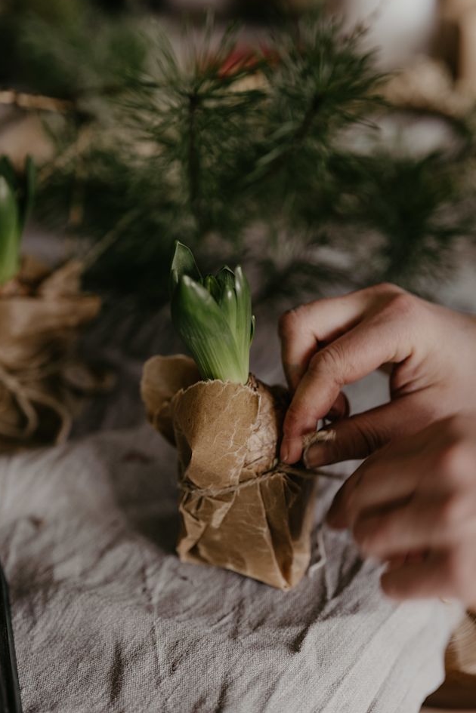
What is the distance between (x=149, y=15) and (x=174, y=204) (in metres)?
0.66

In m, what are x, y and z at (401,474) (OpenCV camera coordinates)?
(0.08, 0.05, 0.30)

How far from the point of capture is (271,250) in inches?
24.6

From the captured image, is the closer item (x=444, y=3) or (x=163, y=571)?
(x=163, y=571)

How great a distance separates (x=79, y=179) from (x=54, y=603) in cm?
42

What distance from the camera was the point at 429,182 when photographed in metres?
0.60

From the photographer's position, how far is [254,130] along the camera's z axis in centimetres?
53

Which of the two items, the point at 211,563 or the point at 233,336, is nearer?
the point at 233,336

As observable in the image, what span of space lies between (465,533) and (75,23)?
839 millimetres

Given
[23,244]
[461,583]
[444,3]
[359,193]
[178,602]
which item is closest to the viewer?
[461,583]

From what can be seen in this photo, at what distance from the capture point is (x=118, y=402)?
1.82ft

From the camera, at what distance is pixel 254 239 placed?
0.73 m

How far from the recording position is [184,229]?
1.94 feet

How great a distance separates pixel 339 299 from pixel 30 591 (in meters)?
0.24

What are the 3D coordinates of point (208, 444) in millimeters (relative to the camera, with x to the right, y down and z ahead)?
(-14, 43, 322)

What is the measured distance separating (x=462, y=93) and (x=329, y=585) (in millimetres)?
695

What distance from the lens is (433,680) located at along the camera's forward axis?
14.9 inches

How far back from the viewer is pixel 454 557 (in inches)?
10.9

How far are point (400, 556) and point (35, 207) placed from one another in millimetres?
549

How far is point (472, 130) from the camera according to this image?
2.30ft

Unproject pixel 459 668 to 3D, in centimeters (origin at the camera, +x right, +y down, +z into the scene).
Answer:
(16, 22, 46)

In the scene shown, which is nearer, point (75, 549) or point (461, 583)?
point (461, 583)

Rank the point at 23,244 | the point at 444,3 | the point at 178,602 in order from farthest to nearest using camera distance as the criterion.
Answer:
the point at 444,3 > the point at 23,244 > the point at 178,602
